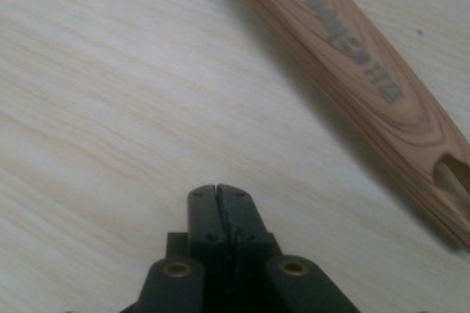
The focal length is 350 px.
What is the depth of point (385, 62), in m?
0.111
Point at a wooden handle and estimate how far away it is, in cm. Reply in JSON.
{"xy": [358, 68], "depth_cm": 11.3}
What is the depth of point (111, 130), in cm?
13.7
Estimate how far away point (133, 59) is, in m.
0.133
